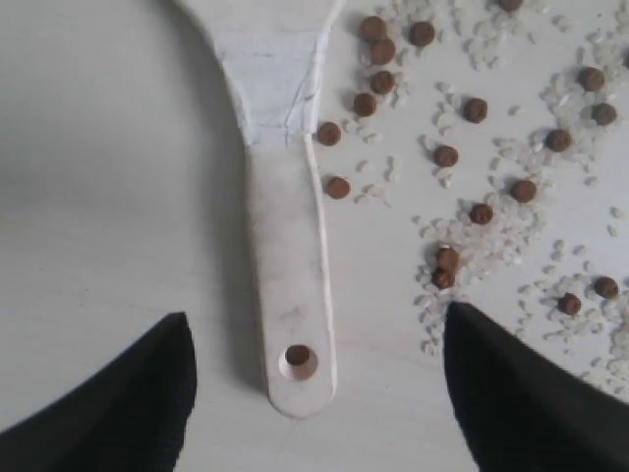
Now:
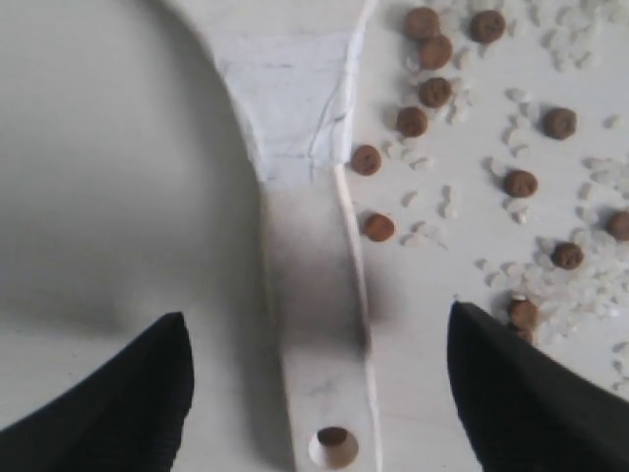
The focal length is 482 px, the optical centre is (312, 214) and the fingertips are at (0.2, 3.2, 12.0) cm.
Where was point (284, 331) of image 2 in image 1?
[262, 265]
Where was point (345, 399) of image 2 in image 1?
[308, 323]
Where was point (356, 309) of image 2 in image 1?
[319, 250]
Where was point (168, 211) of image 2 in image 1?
[169, 168]
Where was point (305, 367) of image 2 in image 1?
[277, 295]
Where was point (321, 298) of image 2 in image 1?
[292, 239]
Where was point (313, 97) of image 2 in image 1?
[289, 80]
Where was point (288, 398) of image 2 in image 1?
[263, 322]
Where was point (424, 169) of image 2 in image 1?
[373, 143]
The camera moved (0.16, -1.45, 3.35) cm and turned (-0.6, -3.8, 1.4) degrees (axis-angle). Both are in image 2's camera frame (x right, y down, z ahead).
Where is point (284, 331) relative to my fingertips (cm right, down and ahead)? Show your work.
In image 1: (262, 265)
Lens distortion: small
Corrected for the turn = (262, 265) rotated by (0.6, 3.8, -1.4) degrees = (295, 260)
Parallax in y = 260 − 331 = -71 px
Pixels from centre = 260 − 214 = 46 px
Depth = (focal length × move down − pixels from centre × move ahead) / parallax = (482 × (-1.45) − 46 × 3.35) / (-71) = (-698.9 − 154.1) / (-71) = -853 / (-71) = 12.0 cm
Right of the camera = (x − centre x) × depth / focal length = (284 − 312) × 12.0 / 482 = -0.7 cm
Down from the camera = (y − centre y) × depth / focal length = (331 − 214) × 12.0 / 482 = 2.9 cm
From the fingertips = (right, down, depth) − fingertips = (-0.7, 2.9, 12.0) − (0.2, 3.2, 12.0) = (-0.9, -0.3, 0.0) cm
If I closed now, would that point be between the fingertips? yes
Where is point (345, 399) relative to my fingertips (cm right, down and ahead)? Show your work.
In image 1: (308, 323)
Lens distortion: small
Corrected for the turn = (308, 323) rotated by (0.6, 3.8, -1.4) degrees = (343, 318)
Parallax in y = 318 − 399 = -81 px
Pixels from centre = 318 − 214 = 104 px
Depth = (focal length × move down − pixels from centre × move ahead) / parallax = (482 × (-1.45) − 104 × 3.35) / (-81) = (-698.9 − 348.4) / (-81) = -1047.3 / (-81) = 12.9 cm
Right of the camera = (x − centre x) × depth / focal length = (345 − 312) × 12.9 / 482 = 0.9 cm
Down from the camera = (y − centre y) × depth / focal length = (399 − 214) × 12.9 / 482 = 5.0 cm
From the fingertips = (right, down, depth) − fingertips = (0.9, 5.0, 12.9) − (0.2, 3.2, 12.0) = (0.7, 1.8, 0.9) cm
If I closed now, would that point be between the fingertips? no
